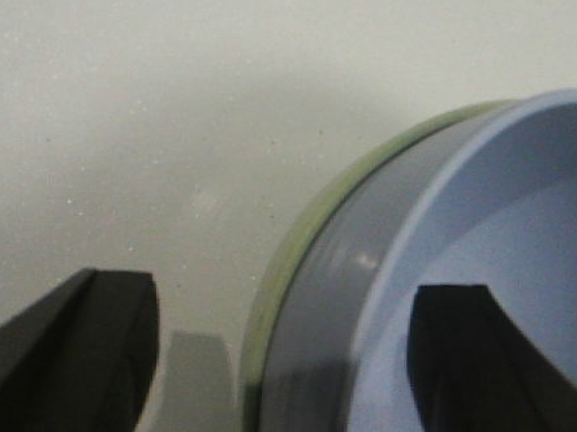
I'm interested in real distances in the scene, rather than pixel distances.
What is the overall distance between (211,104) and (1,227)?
6.3 cm

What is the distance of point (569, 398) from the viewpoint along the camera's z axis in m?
0.085

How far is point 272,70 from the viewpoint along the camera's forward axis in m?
0.184

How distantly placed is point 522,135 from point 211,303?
94 millimetres

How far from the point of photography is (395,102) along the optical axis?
0.197 meters

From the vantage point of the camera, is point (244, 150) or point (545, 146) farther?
point (244, 150)

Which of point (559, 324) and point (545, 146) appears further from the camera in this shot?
point (559, 324)

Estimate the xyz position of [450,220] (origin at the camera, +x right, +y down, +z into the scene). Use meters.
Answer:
(0.045, 0.001, 0.176)

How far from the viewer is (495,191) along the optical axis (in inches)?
6.86

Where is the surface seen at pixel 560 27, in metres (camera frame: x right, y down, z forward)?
(0.094, -0.065, 0.218)

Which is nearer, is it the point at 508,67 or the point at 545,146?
the point at 545,146

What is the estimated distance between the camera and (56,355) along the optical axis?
9.0cm

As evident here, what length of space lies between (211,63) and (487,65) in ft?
0.305

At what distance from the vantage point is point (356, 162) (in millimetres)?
191

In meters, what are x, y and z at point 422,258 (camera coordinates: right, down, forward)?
(0.037, 0.012, 0.178)

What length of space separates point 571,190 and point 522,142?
0.030m

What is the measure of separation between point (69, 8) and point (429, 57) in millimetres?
108

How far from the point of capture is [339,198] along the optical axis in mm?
137

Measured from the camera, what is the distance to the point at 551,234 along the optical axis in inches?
7.33

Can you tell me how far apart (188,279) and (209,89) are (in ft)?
0.176

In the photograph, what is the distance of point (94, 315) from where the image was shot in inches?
3.91

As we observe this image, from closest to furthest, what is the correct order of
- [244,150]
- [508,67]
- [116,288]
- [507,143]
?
[116,288]
[507,143]
[244,150]
[508,67]

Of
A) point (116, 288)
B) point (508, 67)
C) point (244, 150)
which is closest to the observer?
point (116, 288)
